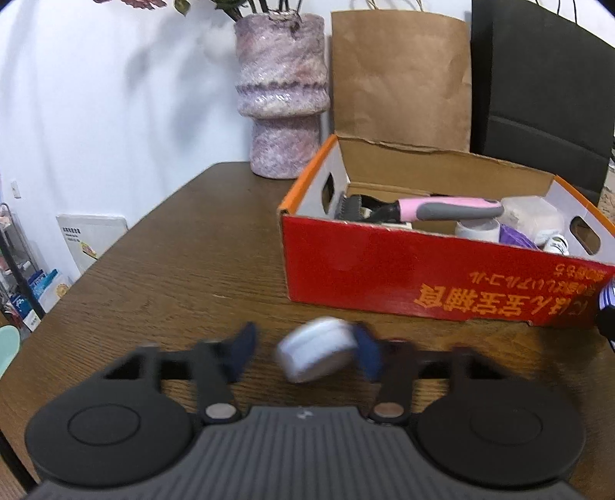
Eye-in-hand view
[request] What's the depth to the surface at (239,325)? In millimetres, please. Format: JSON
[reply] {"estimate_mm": 192}
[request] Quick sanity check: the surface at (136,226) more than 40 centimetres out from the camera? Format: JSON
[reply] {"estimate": false}
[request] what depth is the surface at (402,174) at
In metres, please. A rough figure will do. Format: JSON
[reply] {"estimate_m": 0.35}
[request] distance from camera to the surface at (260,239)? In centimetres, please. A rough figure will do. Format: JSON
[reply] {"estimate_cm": 28}
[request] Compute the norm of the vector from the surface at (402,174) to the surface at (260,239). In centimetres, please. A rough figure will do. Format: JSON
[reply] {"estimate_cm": 21}
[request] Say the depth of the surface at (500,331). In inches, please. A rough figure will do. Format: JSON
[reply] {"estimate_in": 7}
